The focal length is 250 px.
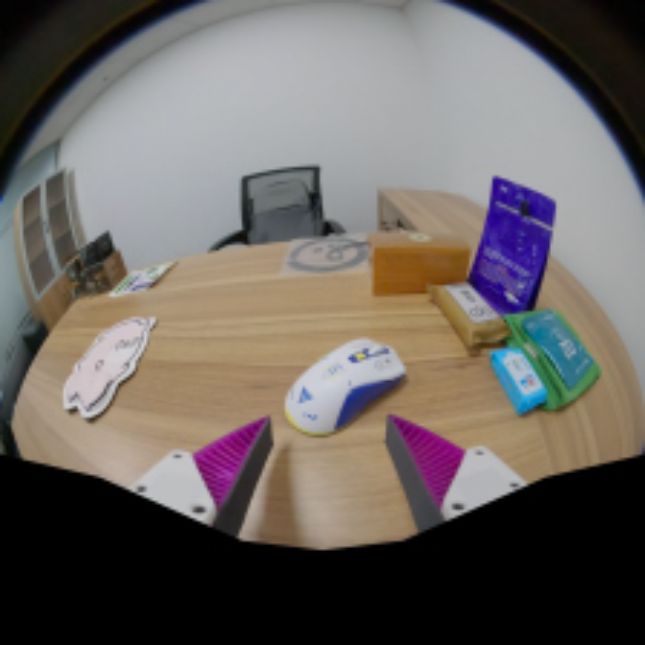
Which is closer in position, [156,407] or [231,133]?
[156,407]

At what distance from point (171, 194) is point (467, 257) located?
194.0 cm

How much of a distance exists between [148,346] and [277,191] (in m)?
0.975

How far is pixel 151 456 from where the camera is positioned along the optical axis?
182 mm

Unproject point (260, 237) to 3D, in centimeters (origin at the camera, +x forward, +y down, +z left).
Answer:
(106.4, -37.8, 27.9)

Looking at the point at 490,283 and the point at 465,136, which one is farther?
the point at 465,136

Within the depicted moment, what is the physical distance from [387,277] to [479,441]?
248 mm

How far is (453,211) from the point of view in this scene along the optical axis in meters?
0.768

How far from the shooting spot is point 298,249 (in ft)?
1.741

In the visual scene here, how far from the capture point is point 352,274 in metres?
0.422

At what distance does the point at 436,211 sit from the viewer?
2.478 ft

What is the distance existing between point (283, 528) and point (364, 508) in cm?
6.3

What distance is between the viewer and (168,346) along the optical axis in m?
0.316

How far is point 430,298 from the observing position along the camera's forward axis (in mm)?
349

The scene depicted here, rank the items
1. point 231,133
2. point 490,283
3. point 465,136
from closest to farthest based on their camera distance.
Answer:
point 490,283
point 465,136
point 231,133

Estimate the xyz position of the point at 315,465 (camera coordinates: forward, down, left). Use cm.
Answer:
(18.3, 11.7, 0.6)

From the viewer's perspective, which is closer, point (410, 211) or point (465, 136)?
point (410, 211)

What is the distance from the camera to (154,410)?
22.9 cm

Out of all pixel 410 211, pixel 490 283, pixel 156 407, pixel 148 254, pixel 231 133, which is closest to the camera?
pixel 156 407

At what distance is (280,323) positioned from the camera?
0.335 meters

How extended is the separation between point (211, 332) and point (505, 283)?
0.430m

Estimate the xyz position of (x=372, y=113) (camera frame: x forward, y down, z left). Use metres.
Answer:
(1.098, -1.257, -0.301)

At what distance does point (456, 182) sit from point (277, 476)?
5.053ft
